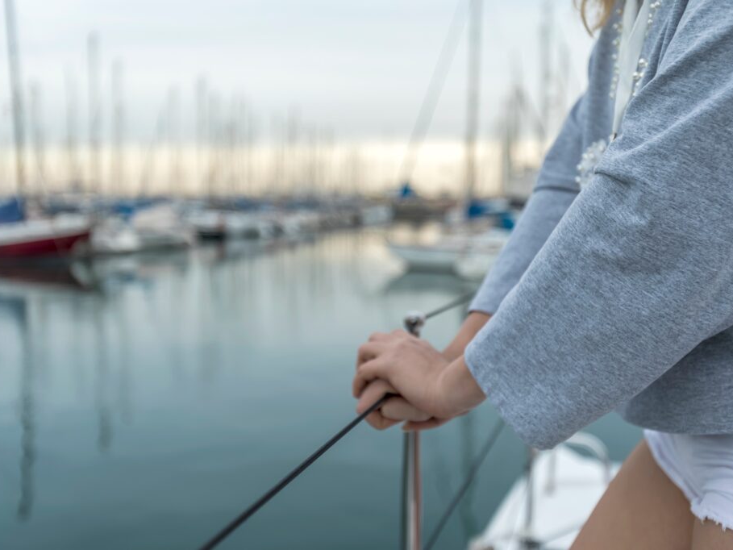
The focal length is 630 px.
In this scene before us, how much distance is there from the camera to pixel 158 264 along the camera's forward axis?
80.0 feet

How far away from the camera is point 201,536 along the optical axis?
201 inches

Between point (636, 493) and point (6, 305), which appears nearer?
point (636, 493)

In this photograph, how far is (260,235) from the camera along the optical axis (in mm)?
39558

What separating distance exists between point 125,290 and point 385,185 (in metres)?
49.7

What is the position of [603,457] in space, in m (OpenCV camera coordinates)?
(0.97, 0.75, 2.57)

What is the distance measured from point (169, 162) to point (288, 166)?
1069cm

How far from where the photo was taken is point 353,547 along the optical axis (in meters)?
5.23

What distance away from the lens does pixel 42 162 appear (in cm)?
3532

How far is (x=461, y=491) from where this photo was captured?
1772 mm

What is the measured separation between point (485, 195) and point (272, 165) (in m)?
18.6

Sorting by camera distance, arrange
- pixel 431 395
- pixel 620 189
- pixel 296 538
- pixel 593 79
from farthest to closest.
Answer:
1. pixel 296 538
2. pixel 593 79
3. pixel 431 395
4. pixel 620 189

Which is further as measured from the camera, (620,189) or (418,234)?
(418,234)

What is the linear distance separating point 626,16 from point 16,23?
2421 cm

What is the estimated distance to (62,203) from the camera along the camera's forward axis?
38.3m

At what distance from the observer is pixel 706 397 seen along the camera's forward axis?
57 cm

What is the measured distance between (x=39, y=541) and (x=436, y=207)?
61.8 m

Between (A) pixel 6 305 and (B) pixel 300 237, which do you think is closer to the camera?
(A) pixel 6 305

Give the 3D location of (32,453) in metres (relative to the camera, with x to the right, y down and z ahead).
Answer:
(-3.60, 1.93, 6.90)

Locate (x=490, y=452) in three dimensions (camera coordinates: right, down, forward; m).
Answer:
(1.37, 1.96, 6.97)

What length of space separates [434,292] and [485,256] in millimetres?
1635

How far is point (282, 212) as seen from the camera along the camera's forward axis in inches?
1786

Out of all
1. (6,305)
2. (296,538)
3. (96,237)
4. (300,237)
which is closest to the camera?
(296,538)
